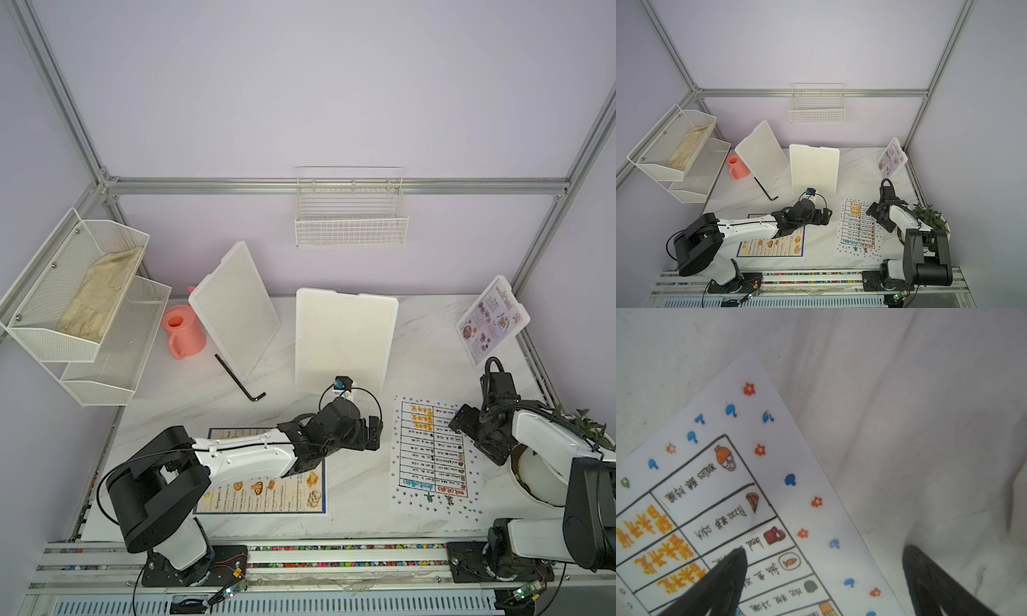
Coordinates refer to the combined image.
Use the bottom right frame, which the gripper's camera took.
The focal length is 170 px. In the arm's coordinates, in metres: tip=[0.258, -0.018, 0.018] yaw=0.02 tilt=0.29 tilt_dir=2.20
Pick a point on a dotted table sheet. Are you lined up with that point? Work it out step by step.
Dotted table sheet: at (713, 508)
Where the gripper would land: (827, 542)
Error right in the picture ≈ -0.076 m
Error up in the picture ≈ 0.015 m
Picture right, in the arm's axes = (cos(yaw), sin(yaw)) = (cos(0.02), sin(0.02)) = (1.000, 0.020)
Picture up, in the arm's axes = (-sin(yaw), cos(yaw)) = (-0.020, 1.000)
Move = error right · picture right + error up · picture up = -0.076 · (1.000, 0.020) + 0.015 · (-0.020, 1.000) = (-0.076, 0.013) m
Target = tip + move = (0.258, -0.018) + (-0.076, 0.013) = (0.182, -0.005) m
Length of the move = √((-0.076)² + 0.013²) = 0.077 m
Lined up (within 0.02 m)? 0.077 ≥ 0.02, so no
